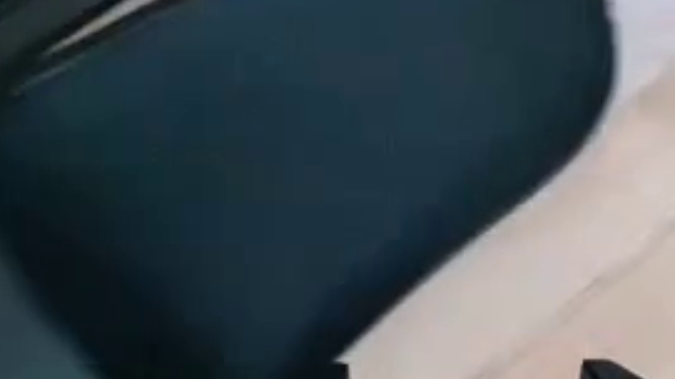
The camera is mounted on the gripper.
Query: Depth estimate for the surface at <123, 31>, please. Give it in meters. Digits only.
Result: 0.168
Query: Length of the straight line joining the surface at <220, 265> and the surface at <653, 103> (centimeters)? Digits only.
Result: 13.9
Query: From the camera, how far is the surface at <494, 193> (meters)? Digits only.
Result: 0.195
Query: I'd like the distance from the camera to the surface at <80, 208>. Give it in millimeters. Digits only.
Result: 170
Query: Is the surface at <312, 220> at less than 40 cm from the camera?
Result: Yes.
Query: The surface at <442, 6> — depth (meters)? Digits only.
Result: 0.183
